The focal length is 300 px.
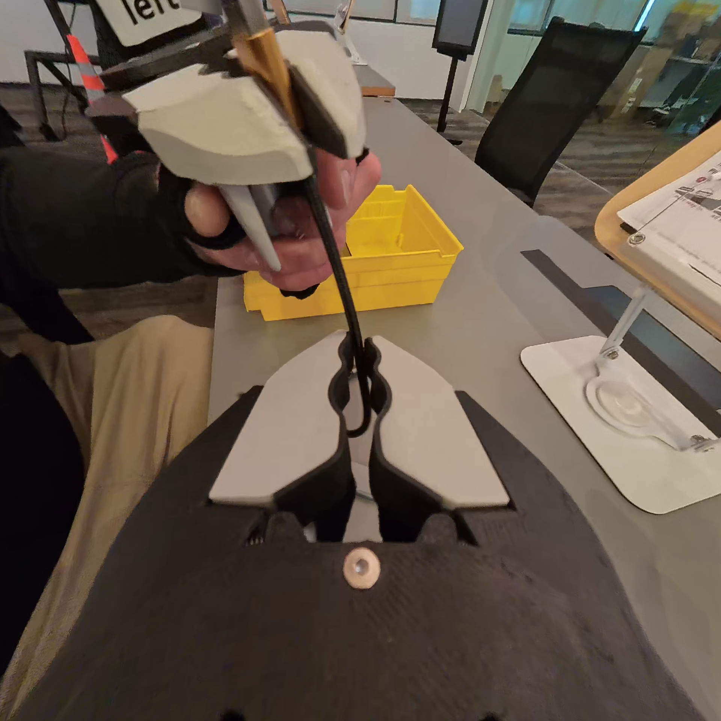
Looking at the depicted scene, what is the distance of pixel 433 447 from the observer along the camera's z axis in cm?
7.5

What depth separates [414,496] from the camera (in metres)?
0.067

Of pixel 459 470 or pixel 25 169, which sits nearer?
pixel 459 470

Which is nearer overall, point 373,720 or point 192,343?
point 373,720

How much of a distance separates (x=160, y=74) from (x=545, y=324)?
519 millimetres

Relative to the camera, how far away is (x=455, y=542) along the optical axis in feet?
0.185

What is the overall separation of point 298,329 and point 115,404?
224mm

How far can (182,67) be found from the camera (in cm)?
11.6

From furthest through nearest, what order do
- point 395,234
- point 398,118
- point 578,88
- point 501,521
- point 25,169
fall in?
point 398,118
point 578,88
point 395,234
point 25,169
point 501,521

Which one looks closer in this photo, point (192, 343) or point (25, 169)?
point (25, 169)

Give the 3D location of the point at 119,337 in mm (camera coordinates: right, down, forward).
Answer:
(-311, -30, 392)

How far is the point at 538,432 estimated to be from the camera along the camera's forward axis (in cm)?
35.3

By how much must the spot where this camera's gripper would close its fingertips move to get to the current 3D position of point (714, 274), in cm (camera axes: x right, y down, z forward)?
(29.8, -6.2, 11.1)

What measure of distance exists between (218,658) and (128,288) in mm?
1864

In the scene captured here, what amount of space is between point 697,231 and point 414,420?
374mm

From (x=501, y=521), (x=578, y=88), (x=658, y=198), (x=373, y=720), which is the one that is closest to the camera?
(x=373, y=720)

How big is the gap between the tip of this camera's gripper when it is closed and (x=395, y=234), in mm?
503

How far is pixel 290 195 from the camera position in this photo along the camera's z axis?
13.8cm

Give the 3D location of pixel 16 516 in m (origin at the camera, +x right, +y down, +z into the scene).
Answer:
(-0.253, 0.115, 0.223)

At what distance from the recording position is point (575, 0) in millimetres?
3862

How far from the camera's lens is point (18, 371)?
289 mm

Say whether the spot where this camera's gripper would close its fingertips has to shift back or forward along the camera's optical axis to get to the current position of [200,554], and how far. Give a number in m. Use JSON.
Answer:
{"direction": "back", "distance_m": 0.089}

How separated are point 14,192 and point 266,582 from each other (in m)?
0.370

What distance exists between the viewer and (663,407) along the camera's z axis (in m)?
0.382

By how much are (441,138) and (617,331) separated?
1064mm

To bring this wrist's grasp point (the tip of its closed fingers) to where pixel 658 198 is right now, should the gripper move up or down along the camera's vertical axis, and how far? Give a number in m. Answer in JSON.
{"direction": "up", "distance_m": 0.153}

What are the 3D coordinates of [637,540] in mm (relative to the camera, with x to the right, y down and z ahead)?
(263, 170, 287)
